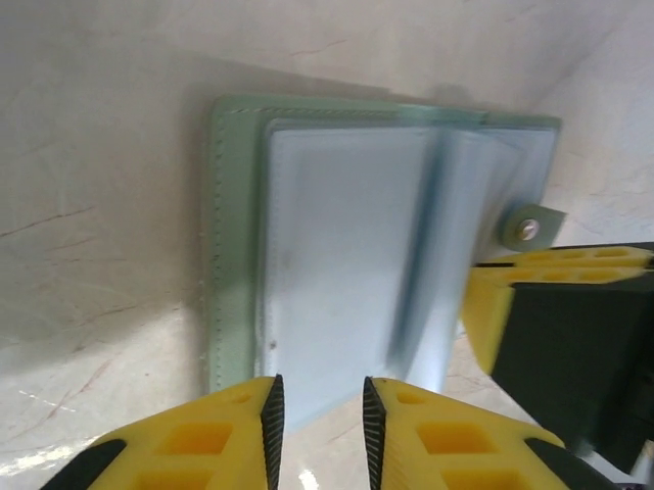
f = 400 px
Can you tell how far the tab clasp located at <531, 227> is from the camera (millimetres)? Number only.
166
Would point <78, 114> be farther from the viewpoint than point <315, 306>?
no
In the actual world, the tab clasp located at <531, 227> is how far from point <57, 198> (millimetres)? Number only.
165
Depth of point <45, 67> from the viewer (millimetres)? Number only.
70
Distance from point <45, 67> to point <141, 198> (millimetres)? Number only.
29
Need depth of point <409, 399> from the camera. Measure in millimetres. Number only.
78
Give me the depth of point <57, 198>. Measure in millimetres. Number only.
78
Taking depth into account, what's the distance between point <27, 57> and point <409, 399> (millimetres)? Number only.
92
